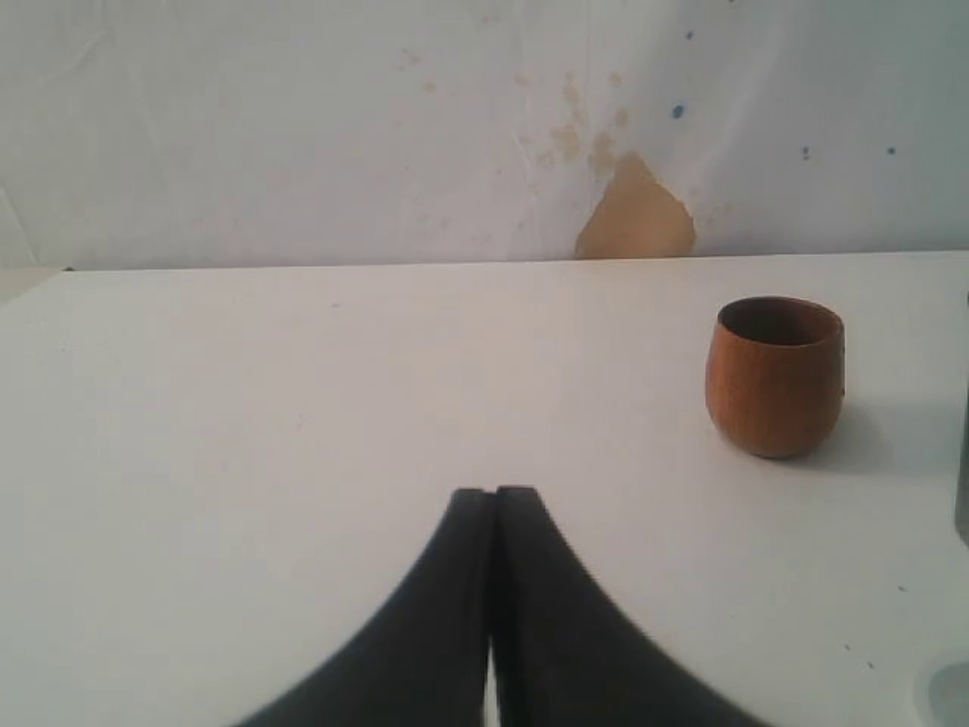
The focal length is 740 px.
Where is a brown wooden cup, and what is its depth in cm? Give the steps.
Pixel: (775, 364)
Edge pixels: (775, 297), (775, 458)
Apparent size = 458 - 297 = 161 px
True size ≈ 9.4 cm
Distance from the camera = focal length × true size / apparent size = 740 × 9.4 / 161 = 43.2 cm
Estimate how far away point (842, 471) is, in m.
0.420
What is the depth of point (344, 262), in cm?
78.7
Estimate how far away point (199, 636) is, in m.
0.355
